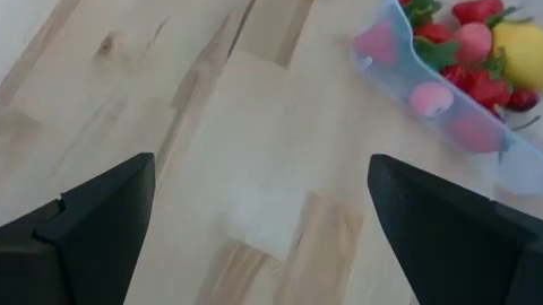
What does the pink berry at (432, 96) measure across, in cm? Leave out the unit. 3.0
Where along the depth axis is the pink berry at (432, 96), counting from the camera, in cm? Leave out the unit. 25.1
